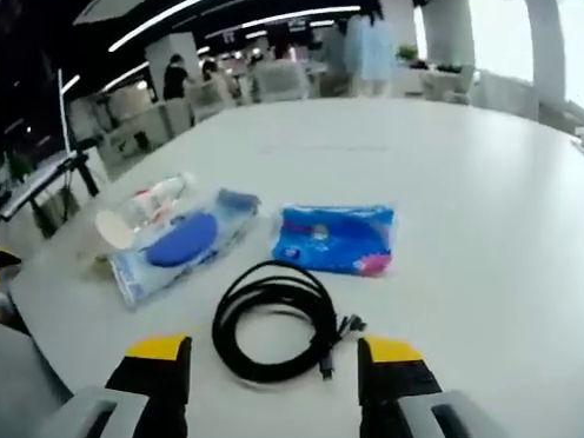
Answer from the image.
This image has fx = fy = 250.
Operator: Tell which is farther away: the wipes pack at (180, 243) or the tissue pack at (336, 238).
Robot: the wipes pack
